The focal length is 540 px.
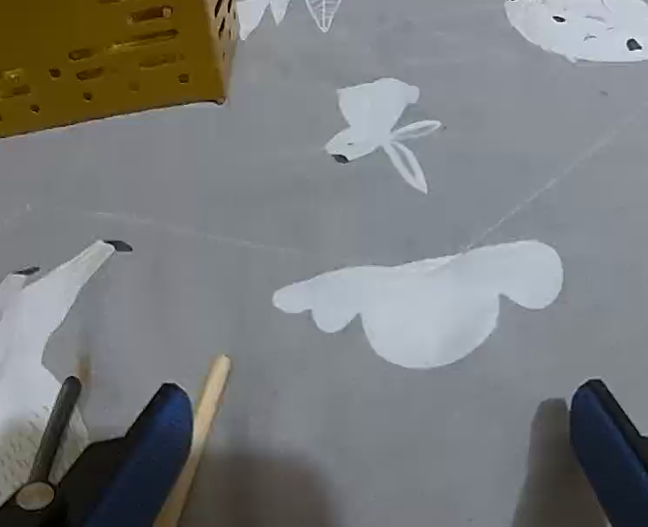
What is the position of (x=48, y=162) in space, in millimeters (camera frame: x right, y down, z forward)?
(-117, -41, 203)

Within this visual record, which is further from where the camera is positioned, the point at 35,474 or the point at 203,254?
the point at 203,254

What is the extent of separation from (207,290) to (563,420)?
0.102 meters

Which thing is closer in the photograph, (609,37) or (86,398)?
(86,398)

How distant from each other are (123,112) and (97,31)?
4.0 centimetres

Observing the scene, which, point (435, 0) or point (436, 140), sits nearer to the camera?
point (436, 140)

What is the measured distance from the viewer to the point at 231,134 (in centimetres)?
19.9

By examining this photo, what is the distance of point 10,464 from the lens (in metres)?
0.121

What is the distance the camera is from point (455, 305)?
0.142 m

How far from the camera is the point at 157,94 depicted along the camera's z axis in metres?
0.214

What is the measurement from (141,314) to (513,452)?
0.349ft

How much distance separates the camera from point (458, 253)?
0.153m

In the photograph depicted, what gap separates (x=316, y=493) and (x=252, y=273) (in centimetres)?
6.7

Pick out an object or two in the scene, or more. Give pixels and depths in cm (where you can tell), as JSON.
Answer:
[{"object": "chopstick", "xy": [175, 492]}, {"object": "table", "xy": [638, 151], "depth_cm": 17.3}]

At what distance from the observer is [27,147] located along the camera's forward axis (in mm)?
212

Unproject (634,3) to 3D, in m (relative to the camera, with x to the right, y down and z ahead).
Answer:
(0.182, -0.155, 0.255)

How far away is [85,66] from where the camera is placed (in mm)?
201

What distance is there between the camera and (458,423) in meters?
0.121
